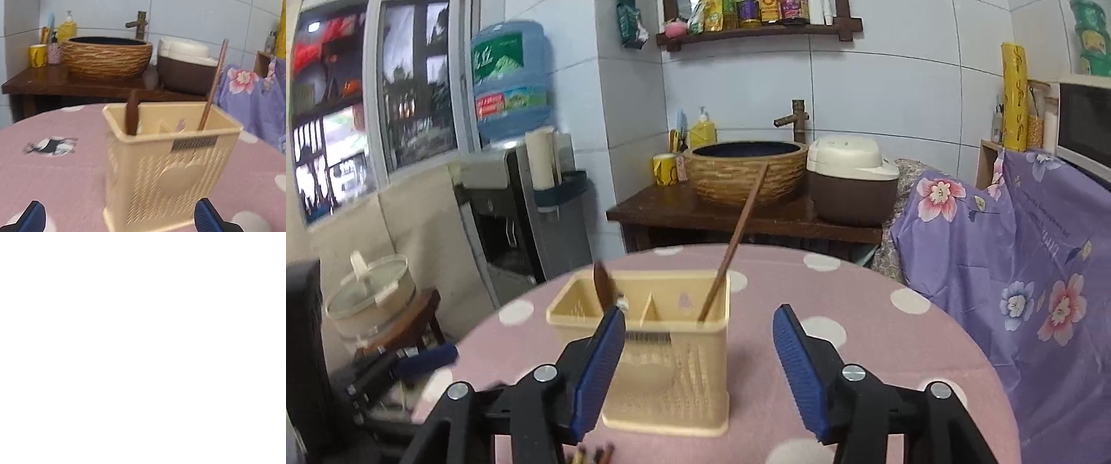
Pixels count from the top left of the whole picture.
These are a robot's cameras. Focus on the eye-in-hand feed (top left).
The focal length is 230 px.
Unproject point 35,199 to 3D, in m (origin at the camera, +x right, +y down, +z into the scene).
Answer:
(-0.156, 0.120, 0.286)

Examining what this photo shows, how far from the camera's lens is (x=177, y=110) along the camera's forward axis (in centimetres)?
27.0

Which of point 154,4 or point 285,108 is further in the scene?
point 154,4

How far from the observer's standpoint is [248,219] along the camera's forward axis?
302 millimetres

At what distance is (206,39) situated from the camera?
1.197 m

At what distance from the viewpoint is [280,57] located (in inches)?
41.15

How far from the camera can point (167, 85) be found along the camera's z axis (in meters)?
0.825

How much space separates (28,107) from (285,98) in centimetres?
116.5

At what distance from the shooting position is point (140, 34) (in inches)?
42.63

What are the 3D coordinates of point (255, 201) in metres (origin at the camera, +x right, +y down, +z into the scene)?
(0.201, 0.143, 0.340)

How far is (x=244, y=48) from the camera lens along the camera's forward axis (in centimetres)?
123.1

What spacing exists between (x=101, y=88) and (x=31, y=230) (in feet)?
2.356

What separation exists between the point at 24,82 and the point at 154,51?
2.281 ft

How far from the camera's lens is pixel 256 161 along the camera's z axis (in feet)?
1.507

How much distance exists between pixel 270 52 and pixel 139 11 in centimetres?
79.7

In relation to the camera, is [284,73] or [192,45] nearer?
[192,45]

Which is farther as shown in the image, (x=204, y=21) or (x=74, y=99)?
(x=204, y=21)
